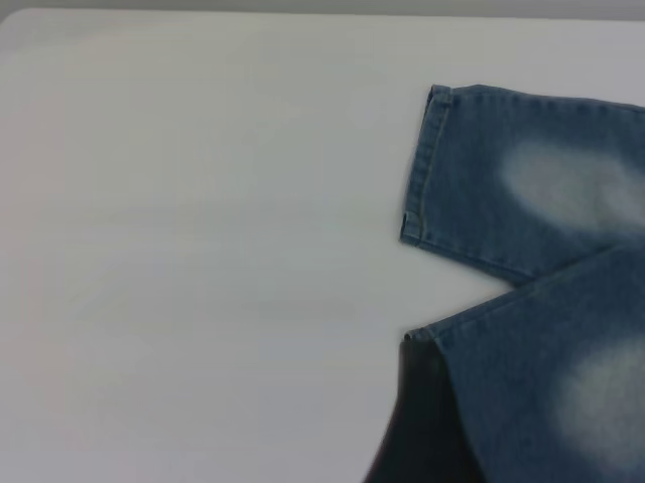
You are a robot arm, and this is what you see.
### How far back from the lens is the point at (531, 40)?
26.7 in

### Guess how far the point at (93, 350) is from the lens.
19.2 in

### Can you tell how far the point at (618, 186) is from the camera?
22.3 in

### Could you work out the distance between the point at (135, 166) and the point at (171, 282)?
5.2 in

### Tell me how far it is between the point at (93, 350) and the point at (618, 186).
18.7 in

